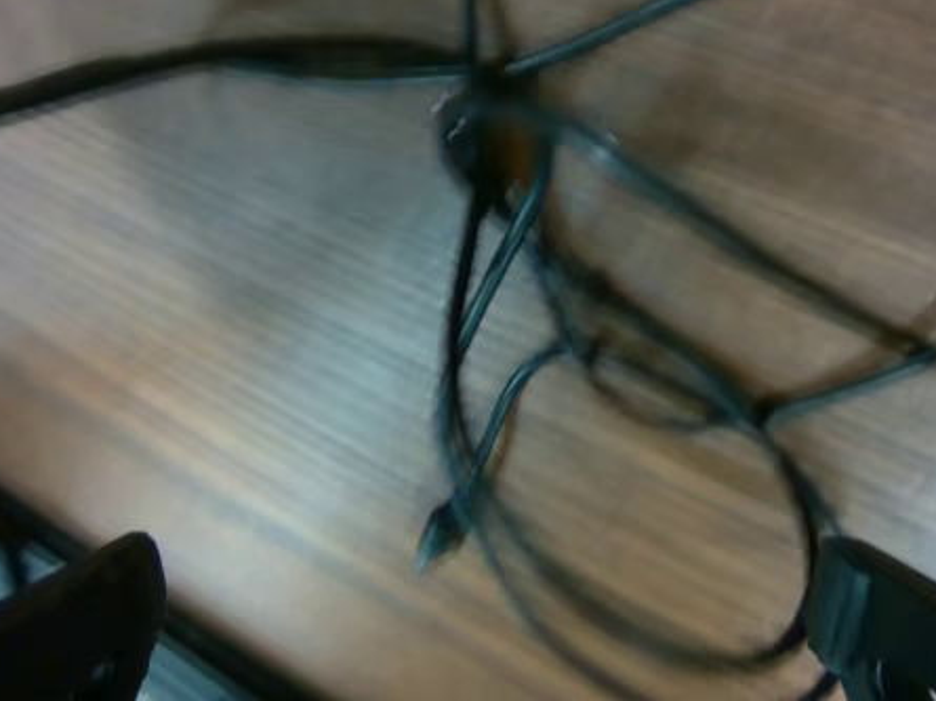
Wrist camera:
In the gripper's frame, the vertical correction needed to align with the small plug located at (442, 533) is 7.6 cm down.
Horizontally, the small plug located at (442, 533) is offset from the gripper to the left.
